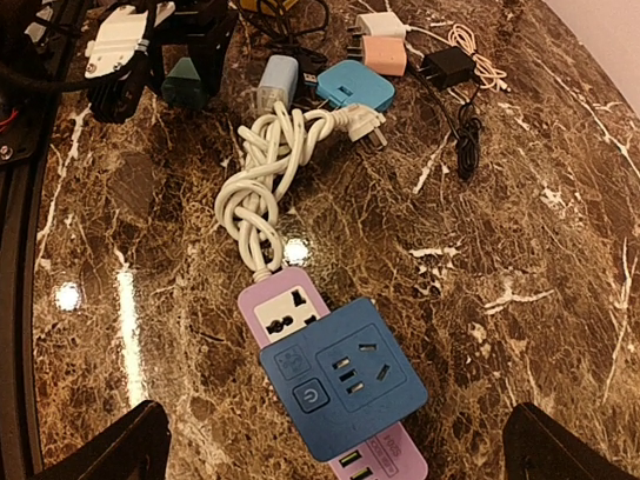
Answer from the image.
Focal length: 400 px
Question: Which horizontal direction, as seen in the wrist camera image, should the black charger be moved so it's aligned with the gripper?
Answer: Left.

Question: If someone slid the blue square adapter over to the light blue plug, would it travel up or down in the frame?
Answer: Up.

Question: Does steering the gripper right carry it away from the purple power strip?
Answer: Yes.

